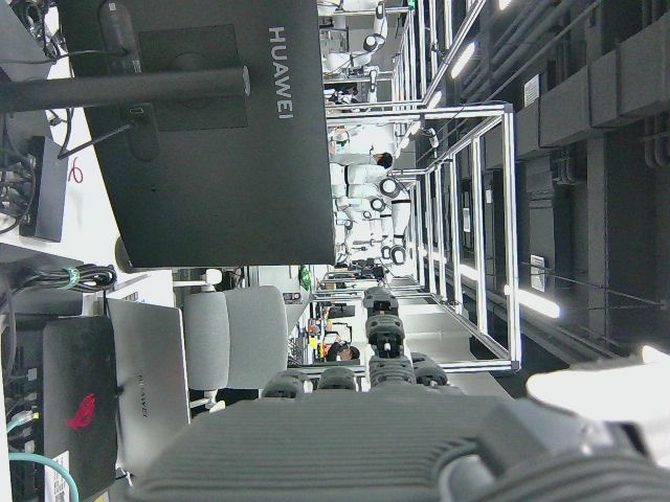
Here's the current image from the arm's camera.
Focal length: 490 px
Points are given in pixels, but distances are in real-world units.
Measured point to point, point [22, 380] and point [381, 435] are 66.6 cm apart.
The camera's distance to point [22, 380] comes out to 60.2 cm.
Of point [381, 435] and point [86, 402], the one with the larger depth is point [86, 402].
Between point [375, 383] and point [136, 74], the one that lies farther from the camera is point [136, 74].
The image puts point [250, 112] at a depth of 62.3 cm.
